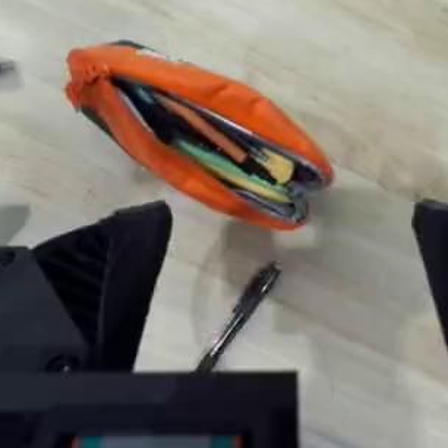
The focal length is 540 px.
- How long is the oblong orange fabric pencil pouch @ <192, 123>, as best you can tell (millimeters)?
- about 214 millimeters
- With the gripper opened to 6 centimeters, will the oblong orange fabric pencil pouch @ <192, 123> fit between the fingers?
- no
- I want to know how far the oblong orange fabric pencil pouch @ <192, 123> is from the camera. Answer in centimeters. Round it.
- about 42 centimeters
